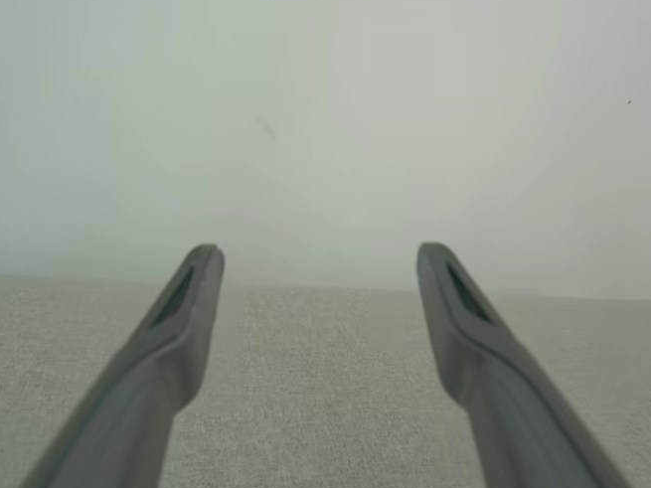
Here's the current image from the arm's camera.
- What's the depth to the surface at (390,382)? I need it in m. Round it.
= 0.32
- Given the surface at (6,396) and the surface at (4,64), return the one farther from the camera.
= surface at (4,64)
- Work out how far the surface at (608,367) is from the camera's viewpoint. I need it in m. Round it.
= 0.39
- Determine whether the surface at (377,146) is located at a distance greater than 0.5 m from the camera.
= yes
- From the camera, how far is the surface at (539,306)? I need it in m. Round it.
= 0.48
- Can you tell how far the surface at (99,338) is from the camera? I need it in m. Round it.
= 0.31
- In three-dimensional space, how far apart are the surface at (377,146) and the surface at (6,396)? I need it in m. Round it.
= 0.52
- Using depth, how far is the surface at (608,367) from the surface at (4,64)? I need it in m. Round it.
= 0.66
